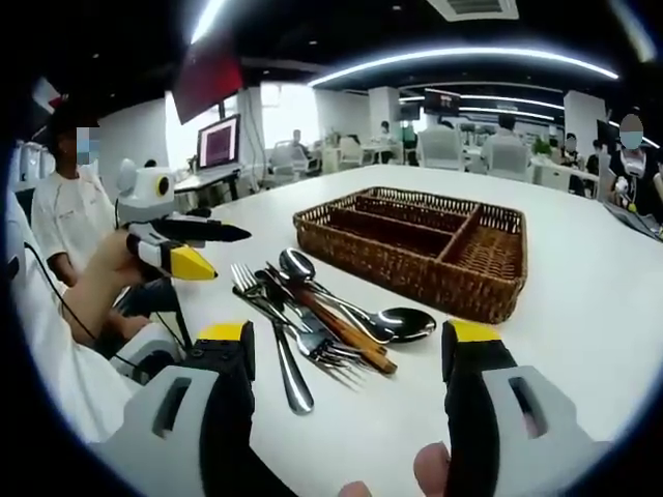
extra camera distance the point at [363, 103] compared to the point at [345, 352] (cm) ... 510.2
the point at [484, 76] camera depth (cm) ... 296.5
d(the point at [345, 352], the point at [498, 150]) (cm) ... 218.7
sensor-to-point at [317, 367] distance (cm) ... 16.4
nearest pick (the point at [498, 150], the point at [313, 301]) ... point at [313, 301]
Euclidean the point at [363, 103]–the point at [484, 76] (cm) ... 335.0
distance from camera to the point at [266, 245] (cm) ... 40.4
